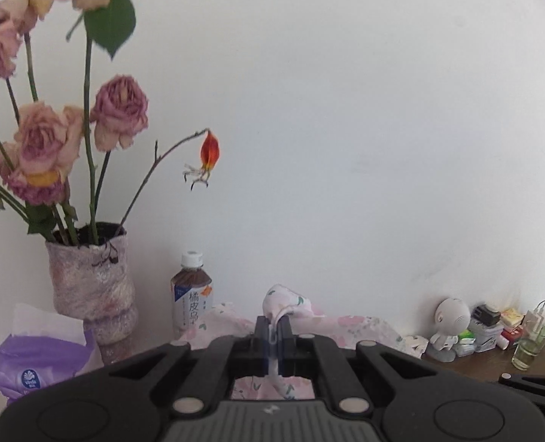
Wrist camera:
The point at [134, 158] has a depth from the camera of 0.382 m.
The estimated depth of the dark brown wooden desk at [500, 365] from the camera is 0.435 m.
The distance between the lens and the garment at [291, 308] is 0.149 m.
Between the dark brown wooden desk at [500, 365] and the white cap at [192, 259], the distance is 0.708 m.
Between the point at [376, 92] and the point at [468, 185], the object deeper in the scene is the point at [468, 185].
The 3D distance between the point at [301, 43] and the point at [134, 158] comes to 0.309 m.
